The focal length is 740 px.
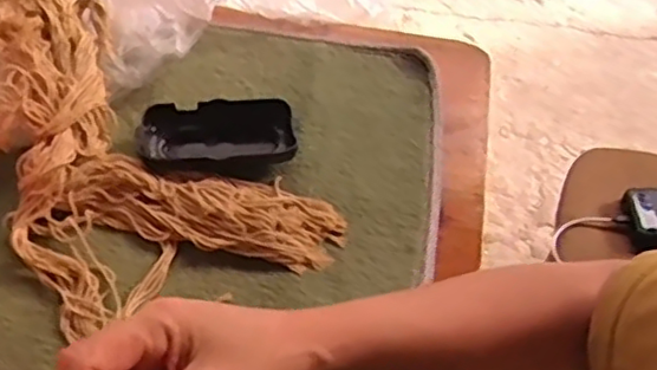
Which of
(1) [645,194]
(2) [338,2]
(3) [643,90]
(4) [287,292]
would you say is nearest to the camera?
(4) [287,292]

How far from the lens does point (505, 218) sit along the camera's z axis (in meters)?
1.36

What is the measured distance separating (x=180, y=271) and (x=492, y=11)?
137.4 cm

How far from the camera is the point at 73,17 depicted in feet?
1.85

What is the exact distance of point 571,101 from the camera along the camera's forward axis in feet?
5.03

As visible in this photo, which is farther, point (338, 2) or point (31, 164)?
point (338, 2)

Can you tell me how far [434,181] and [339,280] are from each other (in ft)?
0.35

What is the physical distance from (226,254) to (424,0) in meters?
1.32

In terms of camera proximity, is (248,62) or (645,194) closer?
(248,62)

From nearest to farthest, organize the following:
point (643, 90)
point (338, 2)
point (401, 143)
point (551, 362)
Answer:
1. point (551, 362)
2. point (401, 143)
3. point (338, 2)
4. point (643, 90)

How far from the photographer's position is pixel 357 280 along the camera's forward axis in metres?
0.50

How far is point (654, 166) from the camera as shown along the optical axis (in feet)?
3.04

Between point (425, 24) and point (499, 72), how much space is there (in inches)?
8.60

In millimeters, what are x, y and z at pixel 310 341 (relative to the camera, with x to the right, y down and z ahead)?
(-9, 77, 365)

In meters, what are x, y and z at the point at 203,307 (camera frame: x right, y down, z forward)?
(-0.058, 0.057, 0.348)

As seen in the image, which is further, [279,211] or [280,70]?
[280,70]

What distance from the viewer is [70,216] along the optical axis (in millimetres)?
505

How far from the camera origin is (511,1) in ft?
5.56

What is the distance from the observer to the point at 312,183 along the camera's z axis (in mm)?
536

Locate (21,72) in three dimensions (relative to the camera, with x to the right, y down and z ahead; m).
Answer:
(-0.208, -0.076, 0.515)

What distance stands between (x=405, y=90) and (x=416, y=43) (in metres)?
0.06

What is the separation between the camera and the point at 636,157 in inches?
37.02

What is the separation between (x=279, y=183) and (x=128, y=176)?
103mm
